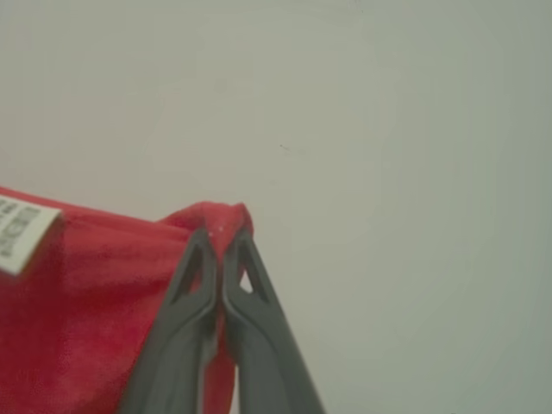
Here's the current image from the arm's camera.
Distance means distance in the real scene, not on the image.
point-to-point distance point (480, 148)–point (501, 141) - 0.015 metres
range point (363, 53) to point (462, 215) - 0.118 metres
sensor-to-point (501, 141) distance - 0.280 metres
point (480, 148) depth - 0.278 metres
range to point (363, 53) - 0.269 metres
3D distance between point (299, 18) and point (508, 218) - 0.180 metres
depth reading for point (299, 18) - 0.265 metres
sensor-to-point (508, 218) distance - 0.277 metres
